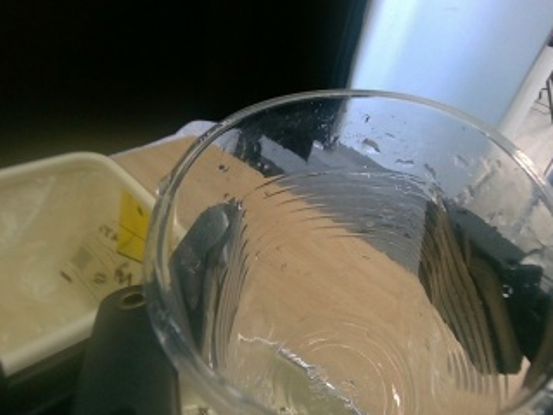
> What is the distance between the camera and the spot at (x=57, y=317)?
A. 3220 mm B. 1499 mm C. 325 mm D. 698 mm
C
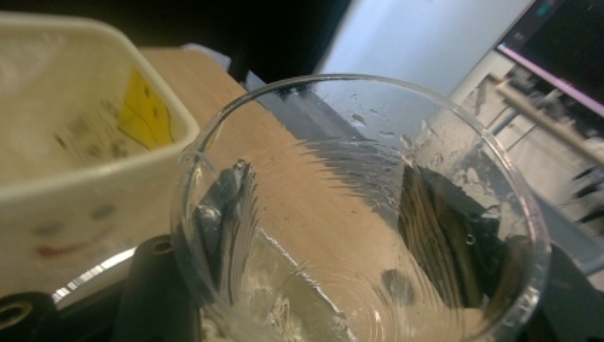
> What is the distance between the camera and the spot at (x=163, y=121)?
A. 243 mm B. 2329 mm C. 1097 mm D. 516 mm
A
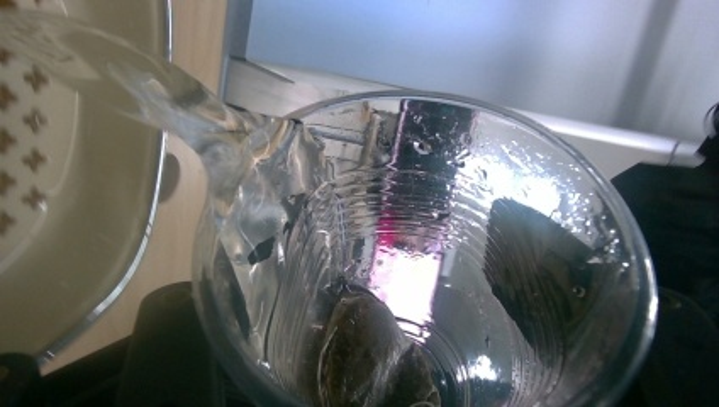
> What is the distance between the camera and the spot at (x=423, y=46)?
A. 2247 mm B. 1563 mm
B
